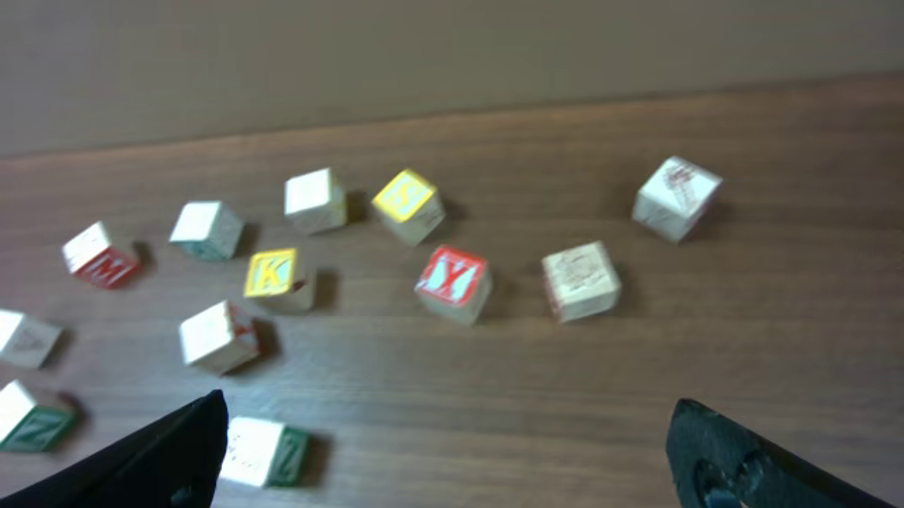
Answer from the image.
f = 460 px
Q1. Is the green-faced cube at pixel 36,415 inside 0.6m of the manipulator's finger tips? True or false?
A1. True

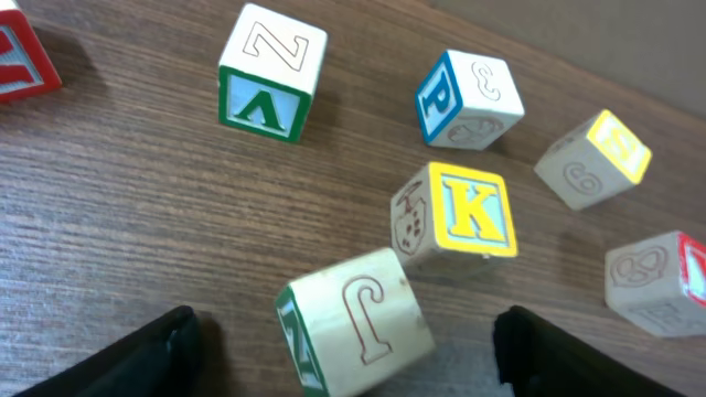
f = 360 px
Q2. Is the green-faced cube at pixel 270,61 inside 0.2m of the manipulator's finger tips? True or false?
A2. True

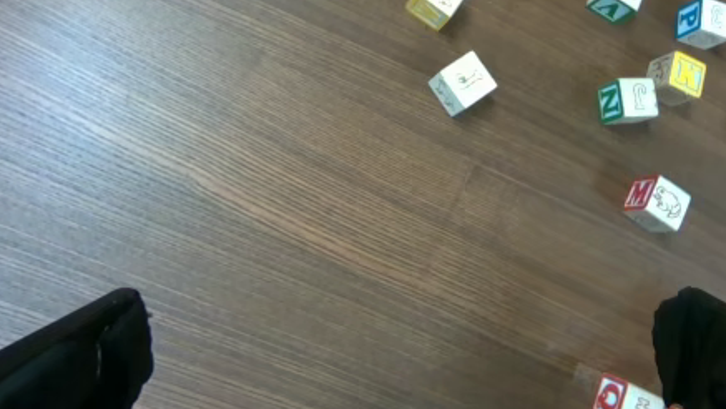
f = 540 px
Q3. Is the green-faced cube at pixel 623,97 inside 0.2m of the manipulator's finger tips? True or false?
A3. False

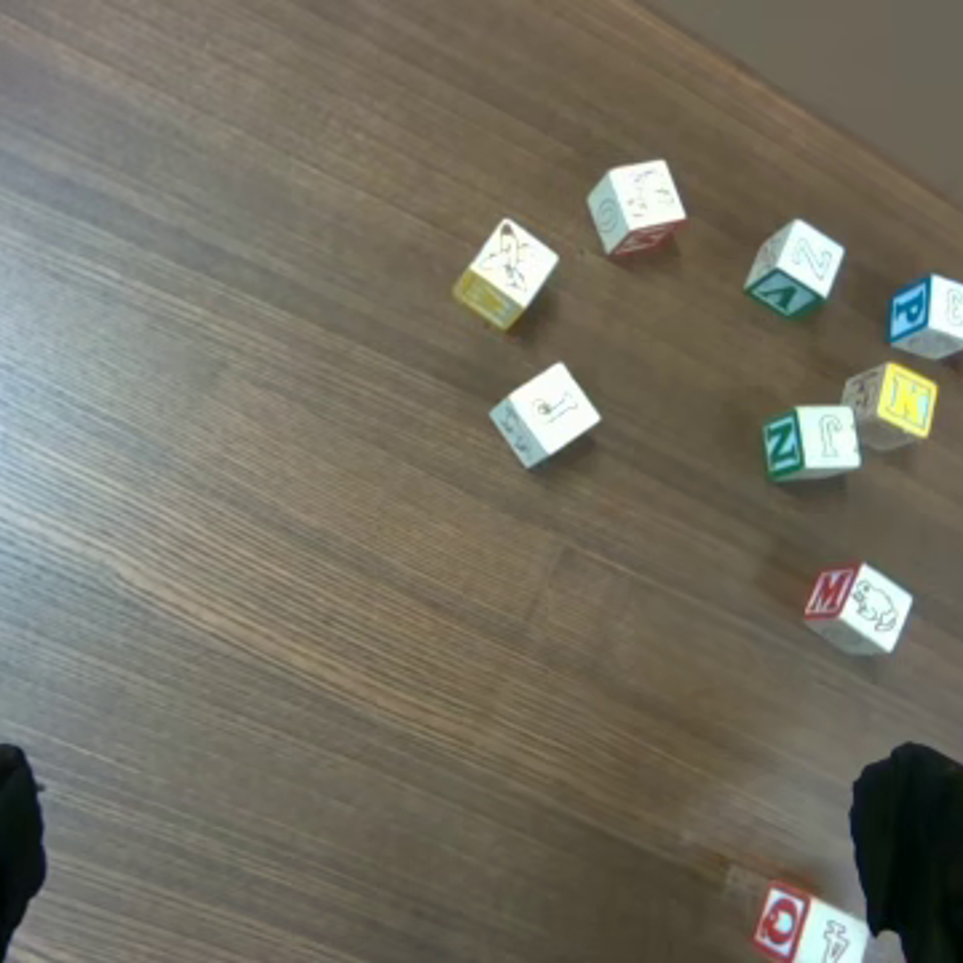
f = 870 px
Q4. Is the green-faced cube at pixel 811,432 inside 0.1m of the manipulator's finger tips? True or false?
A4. False

